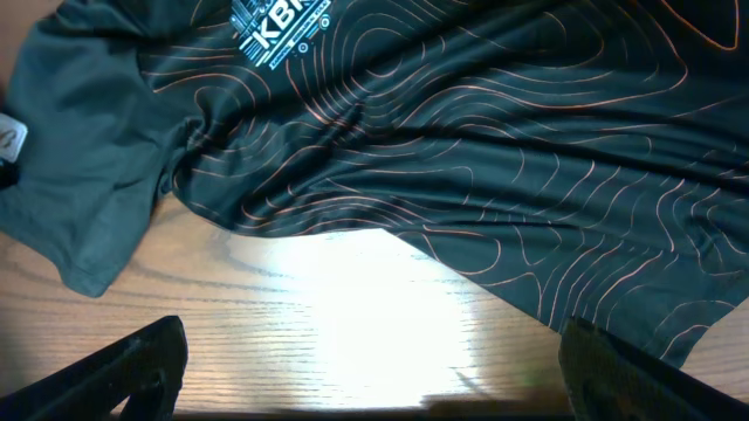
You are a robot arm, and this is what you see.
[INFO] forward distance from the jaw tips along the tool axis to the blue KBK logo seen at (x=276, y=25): 22 centimeters.
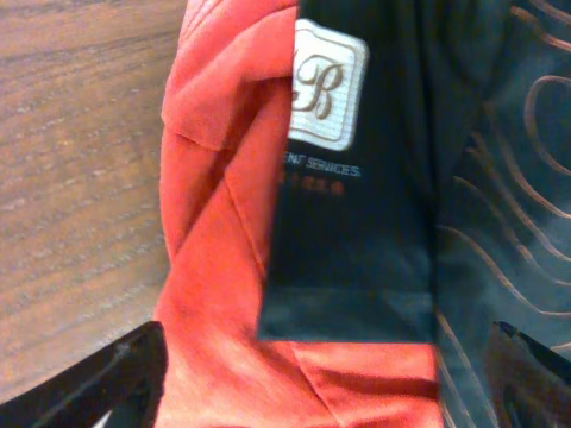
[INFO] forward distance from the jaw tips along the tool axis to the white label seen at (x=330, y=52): 6 centimeters.
